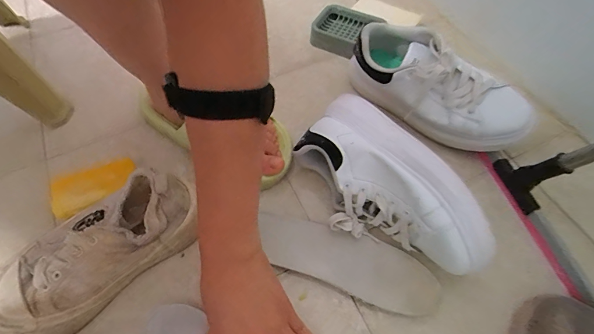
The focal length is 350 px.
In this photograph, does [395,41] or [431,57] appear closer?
[431,57]

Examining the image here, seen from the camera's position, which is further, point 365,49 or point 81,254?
point 365,49

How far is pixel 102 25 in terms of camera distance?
321 millimetres

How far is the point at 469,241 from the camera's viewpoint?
0.346 meters

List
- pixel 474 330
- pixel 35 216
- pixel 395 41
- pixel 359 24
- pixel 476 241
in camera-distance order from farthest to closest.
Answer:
pixel 359 24 > pixel 395 41 > pixel 35 216 > pixel 474 330 > pixel 476 241

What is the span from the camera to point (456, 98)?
45.8cm

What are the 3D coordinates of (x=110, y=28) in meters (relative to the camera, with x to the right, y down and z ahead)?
(-0.174, -0.129, 0.325)

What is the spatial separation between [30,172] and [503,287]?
63.7 cm

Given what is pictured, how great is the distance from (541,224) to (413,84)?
23.9cm

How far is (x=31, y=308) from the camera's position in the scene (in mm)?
348

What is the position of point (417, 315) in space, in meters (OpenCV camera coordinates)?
(0.134, 0.166, 0.389)

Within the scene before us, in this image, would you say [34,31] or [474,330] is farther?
[34,31]

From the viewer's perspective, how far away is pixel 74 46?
26.34 inches

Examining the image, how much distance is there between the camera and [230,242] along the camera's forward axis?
0.296m

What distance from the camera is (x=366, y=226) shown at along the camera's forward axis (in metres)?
0.441

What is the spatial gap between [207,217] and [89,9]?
0.208 m

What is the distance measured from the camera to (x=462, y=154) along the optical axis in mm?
494

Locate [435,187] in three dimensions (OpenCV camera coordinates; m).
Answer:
(0.147, 0.022, 0.368)

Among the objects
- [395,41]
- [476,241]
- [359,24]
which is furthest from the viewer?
[359,24]

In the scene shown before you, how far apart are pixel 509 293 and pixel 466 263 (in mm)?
98

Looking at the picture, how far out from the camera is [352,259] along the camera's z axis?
41.5 centimetres

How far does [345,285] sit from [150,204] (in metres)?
0.238

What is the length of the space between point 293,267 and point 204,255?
0.431ft
